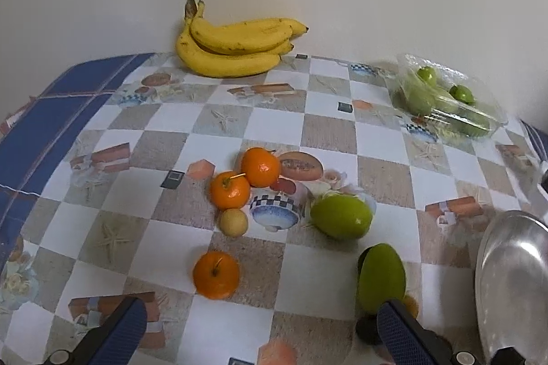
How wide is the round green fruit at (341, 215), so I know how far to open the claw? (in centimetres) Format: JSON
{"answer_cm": 5}
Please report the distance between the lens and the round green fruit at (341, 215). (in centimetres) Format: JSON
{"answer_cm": 22}
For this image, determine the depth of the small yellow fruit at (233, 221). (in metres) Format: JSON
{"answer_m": 0.24}
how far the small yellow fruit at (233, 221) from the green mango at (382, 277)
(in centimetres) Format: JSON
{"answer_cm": 13}
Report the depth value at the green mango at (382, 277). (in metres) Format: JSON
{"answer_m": 0.18}
